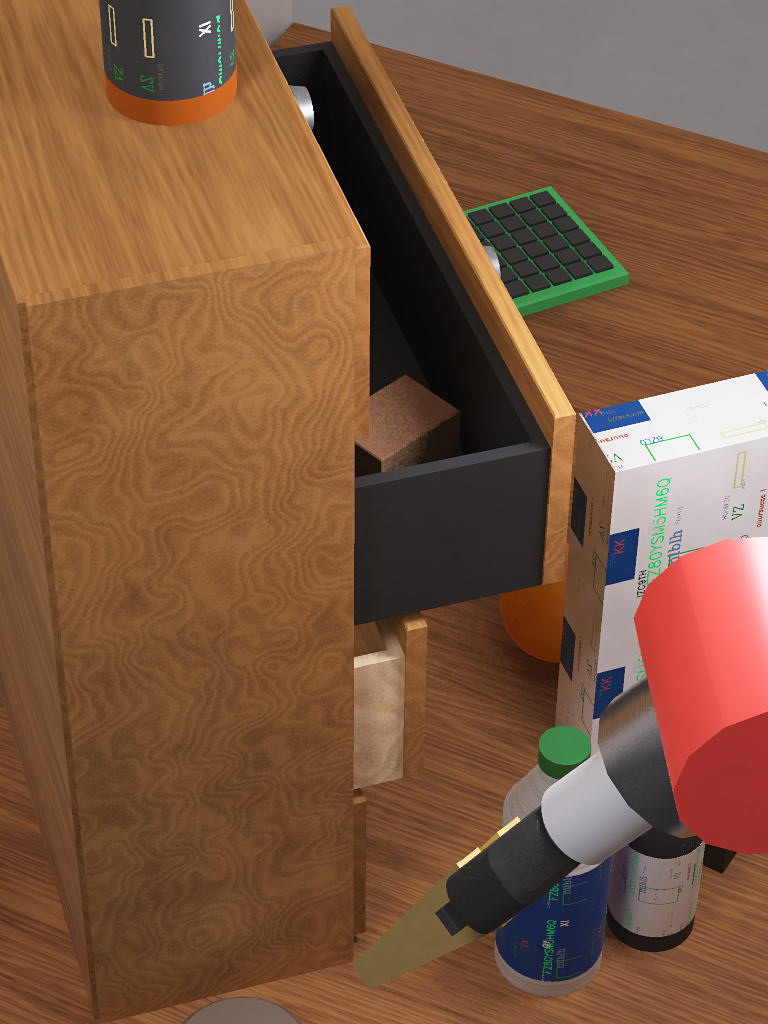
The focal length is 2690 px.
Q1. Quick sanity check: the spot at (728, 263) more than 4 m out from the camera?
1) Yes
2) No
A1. 2

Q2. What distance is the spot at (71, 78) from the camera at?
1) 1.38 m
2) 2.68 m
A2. 1

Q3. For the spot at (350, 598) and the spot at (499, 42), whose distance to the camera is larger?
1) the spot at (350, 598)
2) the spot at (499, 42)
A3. 2

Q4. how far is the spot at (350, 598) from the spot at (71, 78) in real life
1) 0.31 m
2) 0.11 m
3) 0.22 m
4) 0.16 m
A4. 1

